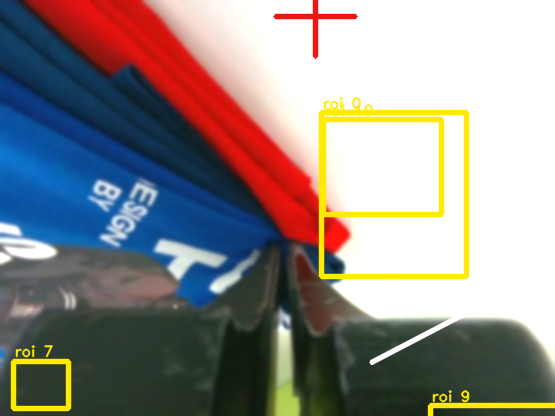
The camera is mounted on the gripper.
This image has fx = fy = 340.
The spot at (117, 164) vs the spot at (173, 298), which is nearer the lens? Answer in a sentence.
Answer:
The spot at (117, 164) is nearer.
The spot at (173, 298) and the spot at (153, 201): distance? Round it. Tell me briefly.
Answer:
~7 centimeters
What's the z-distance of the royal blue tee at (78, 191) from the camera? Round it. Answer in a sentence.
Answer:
That's 12 centimeters.
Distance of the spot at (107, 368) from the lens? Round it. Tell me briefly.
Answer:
Around 3 centimeters.
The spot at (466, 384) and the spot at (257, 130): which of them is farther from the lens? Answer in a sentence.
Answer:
The more distant is the spot at (257, 130).
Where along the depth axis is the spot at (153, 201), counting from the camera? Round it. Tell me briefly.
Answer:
Looks like 13 centimeters.
